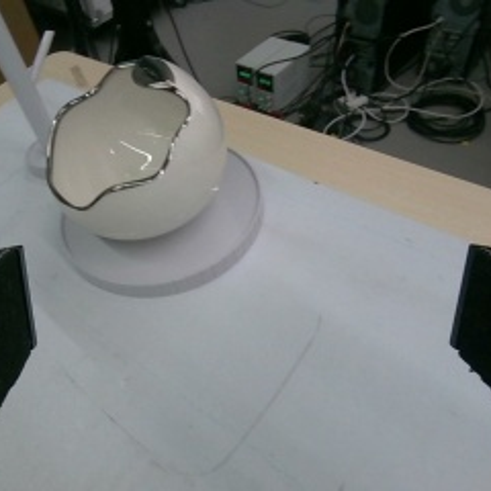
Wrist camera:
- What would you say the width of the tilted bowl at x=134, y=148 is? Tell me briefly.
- 12.3 centimeters, roughly.
